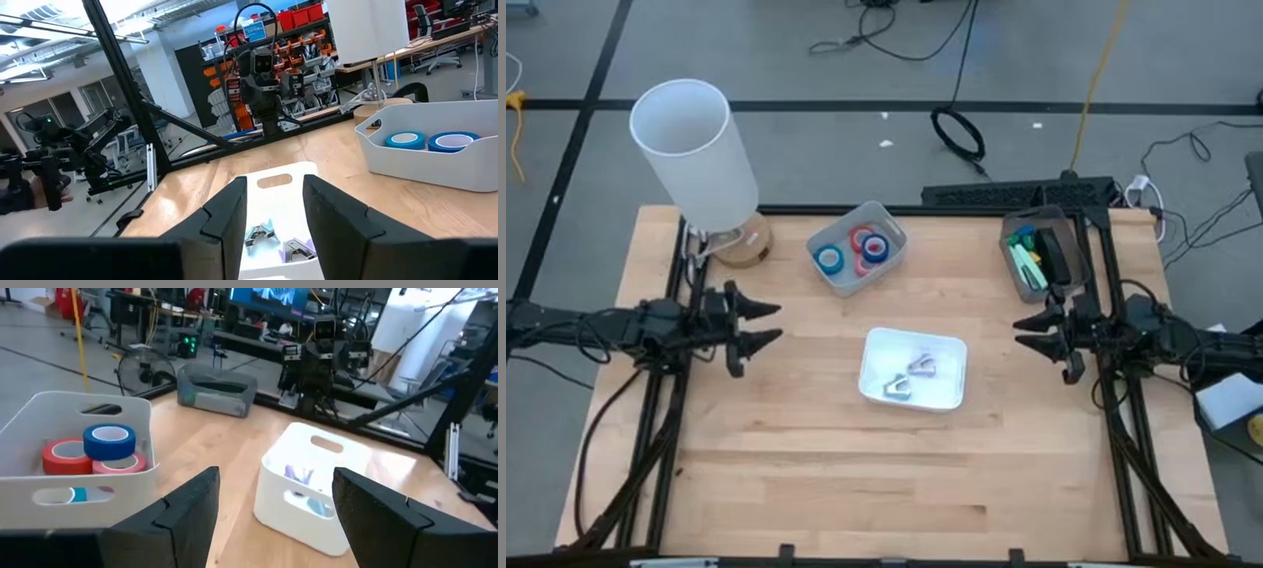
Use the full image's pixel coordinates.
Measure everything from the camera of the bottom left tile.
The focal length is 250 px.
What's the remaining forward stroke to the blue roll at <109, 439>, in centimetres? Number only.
21.2

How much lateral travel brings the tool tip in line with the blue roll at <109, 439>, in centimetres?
left: 20.0

